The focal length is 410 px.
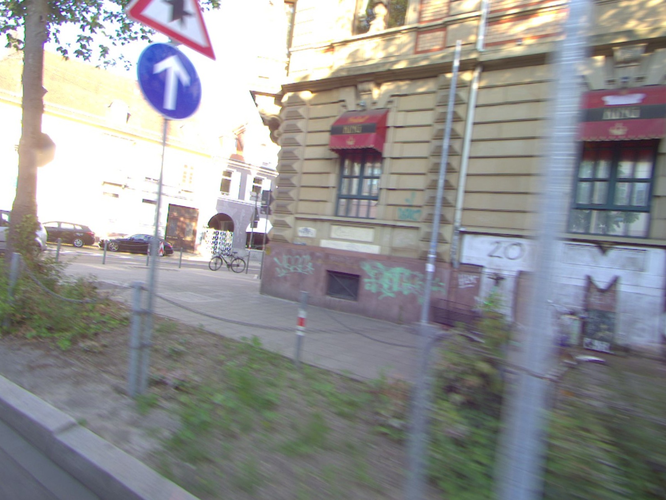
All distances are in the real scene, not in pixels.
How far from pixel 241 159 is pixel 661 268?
33967mm

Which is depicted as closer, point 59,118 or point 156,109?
point 156,109

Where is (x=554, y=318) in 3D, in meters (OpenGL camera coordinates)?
(1.02, -0.30, -1.85)

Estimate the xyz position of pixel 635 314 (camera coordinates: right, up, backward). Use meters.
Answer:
(4.67, -0.96, -6.16)

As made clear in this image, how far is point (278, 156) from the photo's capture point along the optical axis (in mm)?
10384

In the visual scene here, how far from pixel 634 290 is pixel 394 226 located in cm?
430

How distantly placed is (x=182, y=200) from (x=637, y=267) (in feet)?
109

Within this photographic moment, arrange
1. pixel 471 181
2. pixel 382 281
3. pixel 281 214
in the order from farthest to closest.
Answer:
pixel 281 214, pixel 382 281, pixel 471 181

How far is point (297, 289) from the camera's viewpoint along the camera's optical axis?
963 cm

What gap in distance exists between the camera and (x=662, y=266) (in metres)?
6.09

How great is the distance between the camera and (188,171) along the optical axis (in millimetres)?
34744

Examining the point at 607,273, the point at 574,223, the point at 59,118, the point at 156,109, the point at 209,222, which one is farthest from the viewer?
the point at 209,222

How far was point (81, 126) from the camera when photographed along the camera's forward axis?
3017cm

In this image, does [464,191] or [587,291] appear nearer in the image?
[587,291]

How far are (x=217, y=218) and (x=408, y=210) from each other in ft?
112

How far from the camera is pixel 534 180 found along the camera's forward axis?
7.21m

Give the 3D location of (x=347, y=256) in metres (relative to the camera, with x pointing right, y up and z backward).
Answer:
(0.32, -0.15, -8.97)

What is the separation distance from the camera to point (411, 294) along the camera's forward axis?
26.5 ft

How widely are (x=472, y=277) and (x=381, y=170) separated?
9.88 ft

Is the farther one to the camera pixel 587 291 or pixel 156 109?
pixel 587 291

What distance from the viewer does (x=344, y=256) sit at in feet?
29.6

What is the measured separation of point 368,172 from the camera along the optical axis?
912cm

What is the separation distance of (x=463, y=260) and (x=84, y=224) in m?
26.6
